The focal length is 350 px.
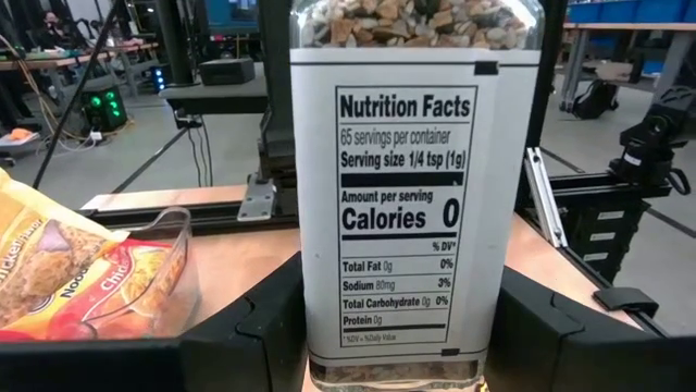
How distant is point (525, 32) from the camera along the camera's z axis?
0.057 meters

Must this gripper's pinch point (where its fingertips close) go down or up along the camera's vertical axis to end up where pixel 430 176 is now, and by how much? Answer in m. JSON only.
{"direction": "up", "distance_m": 0.023}

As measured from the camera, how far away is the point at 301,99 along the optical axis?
62mm

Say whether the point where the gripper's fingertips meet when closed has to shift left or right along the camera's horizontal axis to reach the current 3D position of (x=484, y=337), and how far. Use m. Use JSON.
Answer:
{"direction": "right", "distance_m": 0.020}

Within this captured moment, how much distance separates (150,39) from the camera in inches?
204.40

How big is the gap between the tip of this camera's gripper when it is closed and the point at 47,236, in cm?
34.0

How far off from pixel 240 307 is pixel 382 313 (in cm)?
2.9

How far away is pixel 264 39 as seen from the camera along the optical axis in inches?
16.74

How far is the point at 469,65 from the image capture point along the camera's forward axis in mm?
58

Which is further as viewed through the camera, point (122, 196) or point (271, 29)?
point (122, 196)

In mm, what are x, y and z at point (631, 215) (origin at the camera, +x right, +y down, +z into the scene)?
(481, 27, 597)

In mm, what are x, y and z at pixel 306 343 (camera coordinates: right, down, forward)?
(-11, 35, 84)

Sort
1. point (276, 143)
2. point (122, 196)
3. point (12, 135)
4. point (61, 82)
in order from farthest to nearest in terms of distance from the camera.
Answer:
point (61, 82)
point (12, 135)
point (122, 196)
point (276, 143)

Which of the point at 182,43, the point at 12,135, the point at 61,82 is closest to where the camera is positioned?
the point at 182,43

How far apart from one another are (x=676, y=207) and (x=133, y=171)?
3922mm

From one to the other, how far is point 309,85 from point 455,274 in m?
0.047

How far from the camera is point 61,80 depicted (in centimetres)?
378.5

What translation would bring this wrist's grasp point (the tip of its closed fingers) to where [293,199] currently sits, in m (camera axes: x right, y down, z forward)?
(-0.099, -0.018, 0.436)

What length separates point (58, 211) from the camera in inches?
12.76

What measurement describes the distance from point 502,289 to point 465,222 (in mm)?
20

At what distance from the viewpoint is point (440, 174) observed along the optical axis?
0.065 m

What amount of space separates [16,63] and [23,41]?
0.501 m

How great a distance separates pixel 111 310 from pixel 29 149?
13.866 feet

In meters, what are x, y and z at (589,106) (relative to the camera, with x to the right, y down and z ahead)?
(2.526, -0.982, 3.683)

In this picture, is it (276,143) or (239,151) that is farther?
(239,151)

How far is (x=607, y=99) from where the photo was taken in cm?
365.5

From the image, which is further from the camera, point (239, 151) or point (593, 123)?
point (593, 123)
